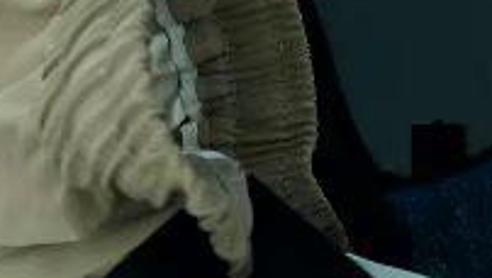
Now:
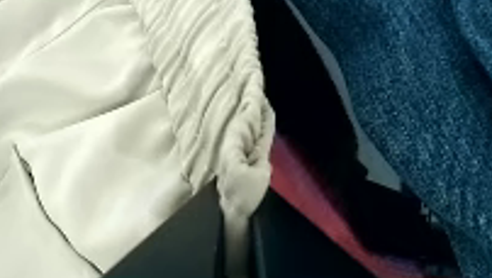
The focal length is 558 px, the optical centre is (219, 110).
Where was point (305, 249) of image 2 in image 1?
on the gripper
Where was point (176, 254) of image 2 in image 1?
on the gripper
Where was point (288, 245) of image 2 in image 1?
on the gripper
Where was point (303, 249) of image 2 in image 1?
on the gripper
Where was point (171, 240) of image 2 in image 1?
on the gripper
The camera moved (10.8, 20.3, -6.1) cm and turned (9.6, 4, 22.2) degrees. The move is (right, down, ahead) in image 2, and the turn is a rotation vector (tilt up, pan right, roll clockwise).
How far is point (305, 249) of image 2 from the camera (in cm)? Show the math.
In image 1: it moves with the camera, so can't triangulate
Depth by eye ~ 11.5 cm
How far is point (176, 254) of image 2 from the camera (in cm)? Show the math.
In image 1: it moves with the camera, so can't triangulate
Depth by eye ~ 11.3 cm
